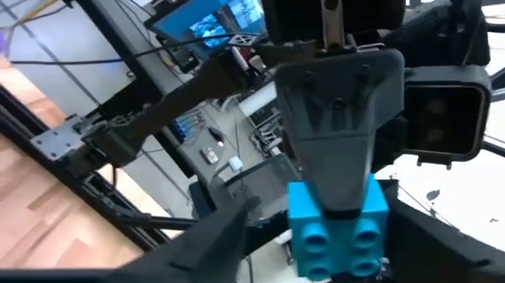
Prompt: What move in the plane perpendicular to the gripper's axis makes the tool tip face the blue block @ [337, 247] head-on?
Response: Correction is 7 mm right and 3 mm down.

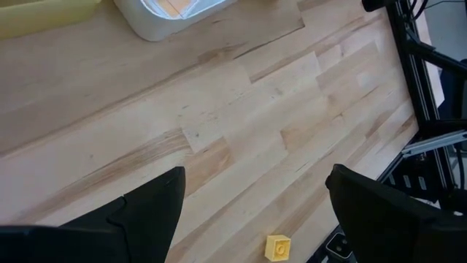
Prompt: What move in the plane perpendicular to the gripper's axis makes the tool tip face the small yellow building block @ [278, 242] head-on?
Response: Correction is 55 mm right and 223 mm down.

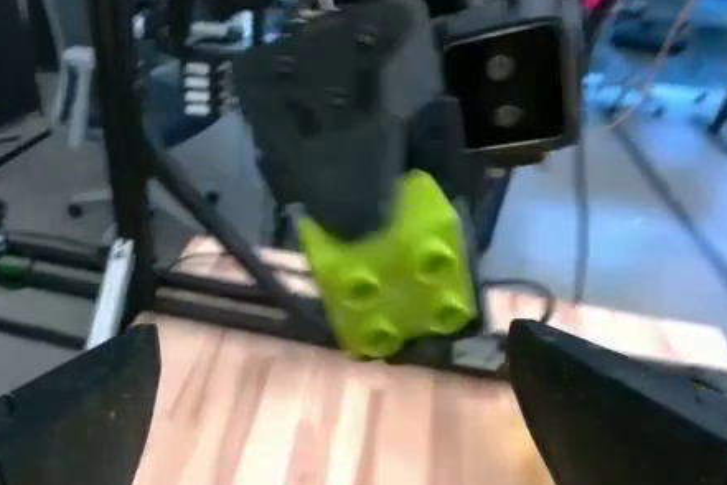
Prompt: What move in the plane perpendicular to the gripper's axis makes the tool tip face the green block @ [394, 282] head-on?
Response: Correction is 9 mm right and 14 mm up.

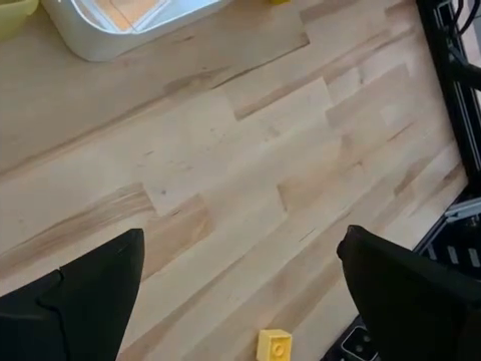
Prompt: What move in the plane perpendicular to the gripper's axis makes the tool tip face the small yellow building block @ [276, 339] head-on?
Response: Correction is 58 mm right and 225 mm down.

